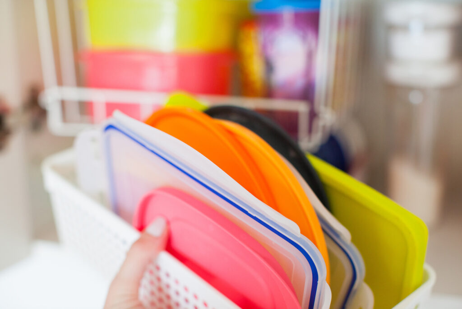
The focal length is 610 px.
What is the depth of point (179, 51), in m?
0.63
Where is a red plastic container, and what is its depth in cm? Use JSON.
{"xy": [157, 74], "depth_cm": 62.6}
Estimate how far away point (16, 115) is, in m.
0.64
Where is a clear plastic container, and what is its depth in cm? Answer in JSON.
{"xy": [416, 151], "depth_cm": 73.0}
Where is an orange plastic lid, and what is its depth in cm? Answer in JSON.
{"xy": [281, 186], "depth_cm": 43.7}
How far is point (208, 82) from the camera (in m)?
0.65
